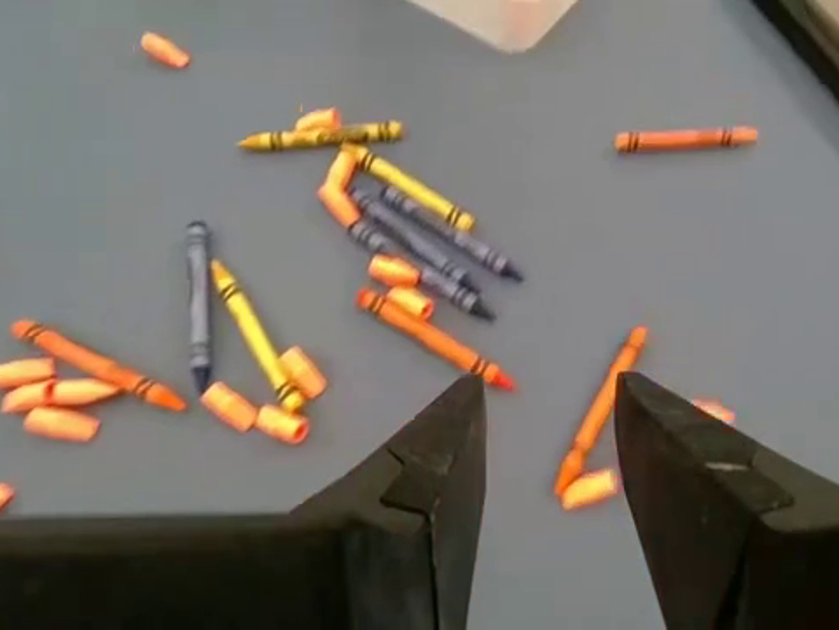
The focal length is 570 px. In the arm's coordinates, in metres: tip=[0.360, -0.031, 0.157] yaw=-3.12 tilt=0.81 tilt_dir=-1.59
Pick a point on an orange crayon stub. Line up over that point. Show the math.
Orange crayon stub: at (18, 373)
Going straight down, the gripper lands at: (501, 511)
Offset right in the picture ~ -0.221 m
Offset up in the picture ~ 0.054 m
Picture right, in the arm's axes = (cos(yaw), sin(yaw)) = (cos(-3.12), sin(-3.12)) = (-1.000, -0.022)
Picture up, in the arm's axes = (-sin(yaw), cos(yaw)) = (0.022, -1.000)
Move = offset right * picture right + offset up * picture up = -0.221 * (-1.000, -0.022) + 0.054 * (0.022, -1.000) = (0.222, -0.049) m
Goal = tip + move = (0.360, -0.031) + (0.222, -0.049) = (0.582, -0.080) m
Distance to move = sqrt(0.222**2 + (-0.049)**2) = 0.227 m
Lined up before moving (within 0.02 m)? 0.227 >= 0.02, so no
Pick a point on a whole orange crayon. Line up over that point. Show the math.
Whole orange crayon: at (30, 331)
Going straight down, the gripper lands at: (501, 511)
Offset right in the picture ~ -0.224 m
Offset up in the picture ~ 0.075 m
Picture right, in the arm's axes = (cos(yaw), sin(yaw)) = (cos(-3.12), sin(-3.12)) = (-1.000, -0.022)
Picture up, in the arm's axes = (-sin(yaw), cos(yaw)) = (0.022, -1.000)
Move = offset right * picture right + offset up * picture up = -0.224 * (-1.000, -0.022) + 0.075 * (0.022, -1.000) = (0.226, -0.070) m
Goal = tip + move = (0.360, -0.031) + (0.226, -0.070) = (0.586, -0.101) m
Distance to move = sqrt(0.226**2 + (-0.070)**2) = 0.237 m
Lined up before moving (within 0.02 m)? 0.237 >= 0.02, so no
